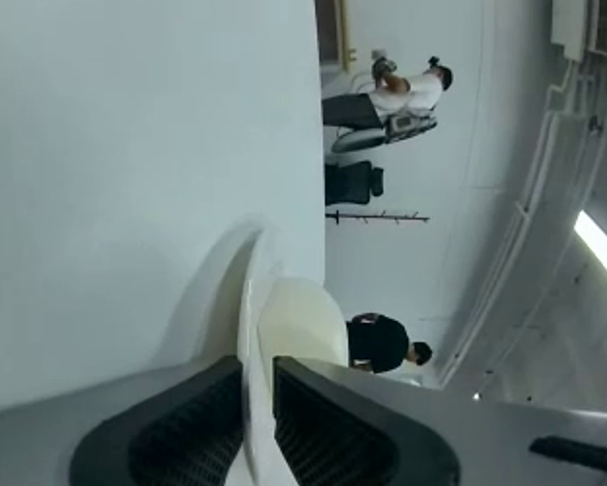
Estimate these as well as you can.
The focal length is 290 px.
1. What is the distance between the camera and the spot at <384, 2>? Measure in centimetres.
The camera is 238.1 centimetres from the spot at <384, 2>.
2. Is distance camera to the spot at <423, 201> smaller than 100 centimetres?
No.
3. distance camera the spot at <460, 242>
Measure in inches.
Approximately 147.3 inches.
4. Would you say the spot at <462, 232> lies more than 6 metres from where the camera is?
No.
